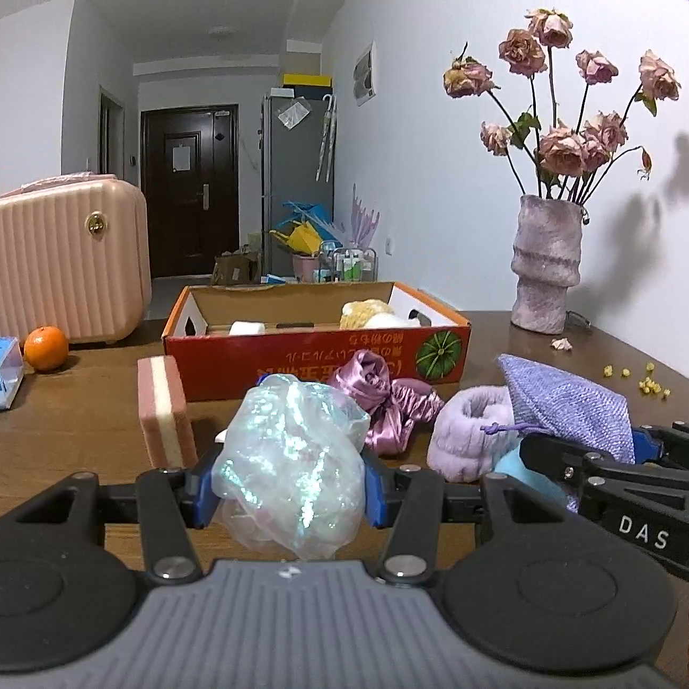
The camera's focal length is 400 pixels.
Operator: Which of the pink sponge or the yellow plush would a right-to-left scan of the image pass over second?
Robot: The pink sponge
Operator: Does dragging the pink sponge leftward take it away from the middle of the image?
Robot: Yes
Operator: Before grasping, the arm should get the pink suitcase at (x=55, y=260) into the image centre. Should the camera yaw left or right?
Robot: Left
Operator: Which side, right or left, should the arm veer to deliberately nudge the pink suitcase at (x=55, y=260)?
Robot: Left
